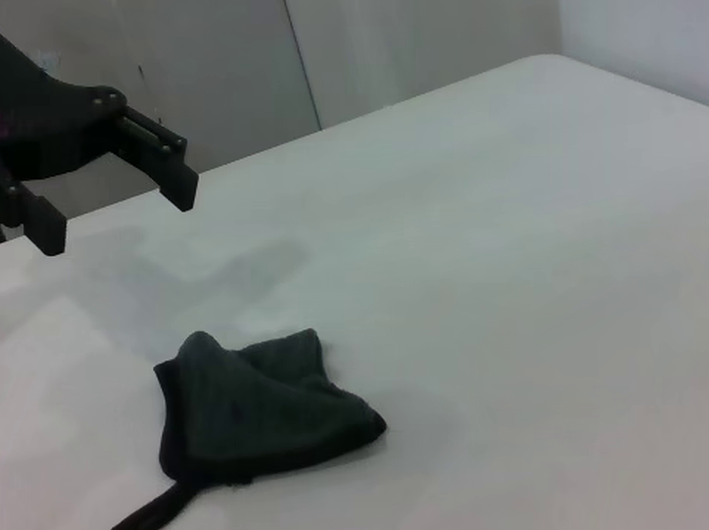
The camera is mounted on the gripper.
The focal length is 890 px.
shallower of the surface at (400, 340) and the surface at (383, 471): the surface at (383, 471)
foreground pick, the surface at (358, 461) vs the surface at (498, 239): the surface at (358, 461)
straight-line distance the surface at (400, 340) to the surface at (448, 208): 6 in
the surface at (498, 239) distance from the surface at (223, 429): 9 in
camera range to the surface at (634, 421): 16 in
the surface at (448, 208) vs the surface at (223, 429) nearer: the surface at (223, 429)
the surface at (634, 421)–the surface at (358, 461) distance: 5 in
